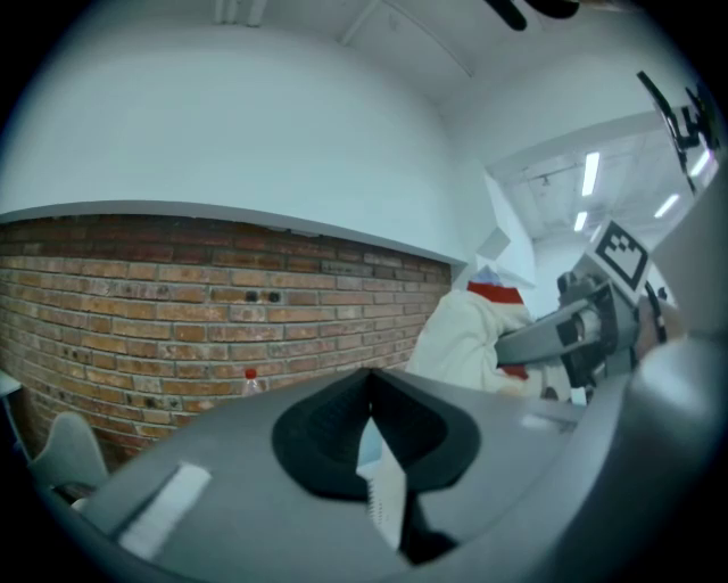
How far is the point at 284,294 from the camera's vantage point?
1.798 feet

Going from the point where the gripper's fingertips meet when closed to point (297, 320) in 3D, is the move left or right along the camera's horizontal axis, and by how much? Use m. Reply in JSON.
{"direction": "left", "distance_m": 0.243}

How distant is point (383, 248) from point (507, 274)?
6.320 ft

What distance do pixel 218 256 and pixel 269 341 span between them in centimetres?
31.3

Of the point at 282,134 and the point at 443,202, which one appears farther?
the point at 443,202

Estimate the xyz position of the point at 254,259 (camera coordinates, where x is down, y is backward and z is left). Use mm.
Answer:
(-84, -499, 362)

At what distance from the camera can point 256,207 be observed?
390 mm

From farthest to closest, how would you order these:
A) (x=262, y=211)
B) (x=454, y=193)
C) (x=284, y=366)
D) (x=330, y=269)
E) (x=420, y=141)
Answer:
(x=454, y=193) > (x=420, y=141) > (x=330, y=269) > (x=284, y=366) > (x=262, y=211)

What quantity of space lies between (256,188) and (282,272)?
10.82 inches

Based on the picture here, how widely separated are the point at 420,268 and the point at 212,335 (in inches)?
38.25

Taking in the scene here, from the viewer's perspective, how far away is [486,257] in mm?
1078

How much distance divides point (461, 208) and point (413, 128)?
2.056 feet

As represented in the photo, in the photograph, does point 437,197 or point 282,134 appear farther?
point 437,197

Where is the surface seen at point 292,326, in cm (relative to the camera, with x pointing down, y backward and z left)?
(14.2, -55.3, 24.9)

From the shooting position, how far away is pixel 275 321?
523 millimetres

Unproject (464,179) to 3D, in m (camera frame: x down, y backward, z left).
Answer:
(-0.749, -1.010, -0.701)

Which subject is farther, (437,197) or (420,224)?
(437,197)

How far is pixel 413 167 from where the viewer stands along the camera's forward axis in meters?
0.787

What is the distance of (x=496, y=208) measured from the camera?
0.904 metres

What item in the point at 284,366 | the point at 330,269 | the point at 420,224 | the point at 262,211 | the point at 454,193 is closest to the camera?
the point at 262,211

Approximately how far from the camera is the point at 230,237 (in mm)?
457

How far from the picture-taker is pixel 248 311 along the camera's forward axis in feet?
1.569

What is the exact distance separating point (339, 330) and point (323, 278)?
0.210 metres

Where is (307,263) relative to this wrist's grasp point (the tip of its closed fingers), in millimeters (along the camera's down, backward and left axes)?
(-130, -489, 217)

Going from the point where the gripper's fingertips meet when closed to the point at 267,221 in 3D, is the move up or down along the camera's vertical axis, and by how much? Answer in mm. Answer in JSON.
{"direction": "up", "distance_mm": 244}

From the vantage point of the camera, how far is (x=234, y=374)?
1.409 feet

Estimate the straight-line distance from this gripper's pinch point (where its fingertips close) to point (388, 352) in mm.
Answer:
718
